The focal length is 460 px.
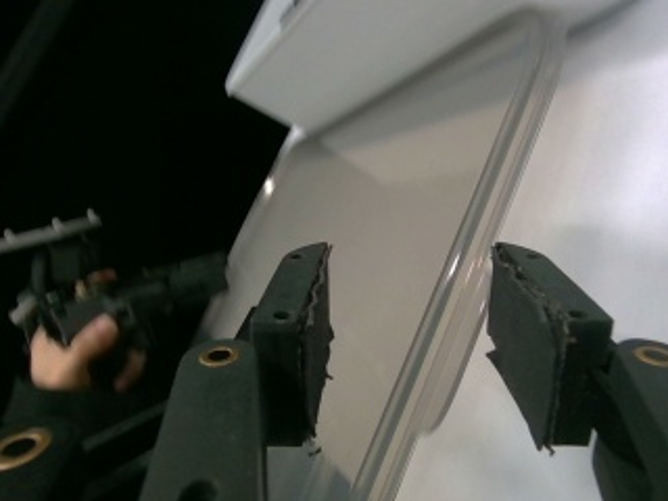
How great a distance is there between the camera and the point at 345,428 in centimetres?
17.5

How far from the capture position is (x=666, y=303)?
94 mm

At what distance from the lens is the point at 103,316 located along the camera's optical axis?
33.3 centimetres

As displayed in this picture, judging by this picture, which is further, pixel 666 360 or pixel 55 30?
pixel 55 30

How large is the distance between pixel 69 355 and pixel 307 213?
7.46 inches

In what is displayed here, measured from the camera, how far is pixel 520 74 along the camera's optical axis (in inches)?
6.75

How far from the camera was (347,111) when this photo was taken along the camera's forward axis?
11.76 inches

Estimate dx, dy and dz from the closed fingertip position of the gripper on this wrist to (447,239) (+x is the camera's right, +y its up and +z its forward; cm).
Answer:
(2.5, 1.1, 5.9)

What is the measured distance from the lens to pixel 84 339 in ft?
1.072

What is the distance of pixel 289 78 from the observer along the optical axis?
10.83 inches

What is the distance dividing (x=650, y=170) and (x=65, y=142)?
1044mm

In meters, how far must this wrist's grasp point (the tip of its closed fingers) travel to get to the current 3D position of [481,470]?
0.057

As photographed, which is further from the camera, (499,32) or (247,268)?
(247,268)

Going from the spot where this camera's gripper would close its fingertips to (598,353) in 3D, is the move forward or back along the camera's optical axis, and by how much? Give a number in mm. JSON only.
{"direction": "back", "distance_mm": 47}

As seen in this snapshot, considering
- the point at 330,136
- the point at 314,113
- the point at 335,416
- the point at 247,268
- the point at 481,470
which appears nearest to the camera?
the point at 481,470

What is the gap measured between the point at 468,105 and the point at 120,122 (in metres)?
0.922

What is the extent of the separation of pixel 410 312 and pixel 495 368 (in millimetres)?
49

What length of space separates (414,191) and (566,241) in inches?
3.63

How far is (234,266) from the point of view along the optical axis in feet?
1.399

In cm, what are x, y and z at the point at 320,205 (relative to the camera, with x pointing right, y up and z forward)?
(-0.8, 3.0, 30.5)

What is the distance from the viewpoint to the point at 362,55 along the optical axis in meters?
0.221

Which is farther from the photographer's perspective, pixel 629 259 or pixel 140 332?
pixel 140 332

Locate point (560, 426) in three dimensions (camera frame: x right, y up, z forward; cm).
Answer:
(3.6, -2.8, 6.9)

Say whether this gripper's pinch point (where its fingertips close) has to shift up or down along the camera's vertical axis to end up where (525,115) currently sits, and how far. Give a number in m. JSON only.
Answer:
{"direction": "up", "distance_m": 0.055}

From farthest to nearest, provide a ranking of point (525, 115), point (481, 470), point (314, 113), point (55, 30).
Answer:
point (55, 30) > point (314, 113) > point (525, 115) > point (481, 470)

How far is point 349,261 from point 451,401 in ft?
0.362

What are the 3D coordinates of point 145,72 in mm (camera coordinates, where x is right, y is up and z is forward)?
(-381, 363, 952)
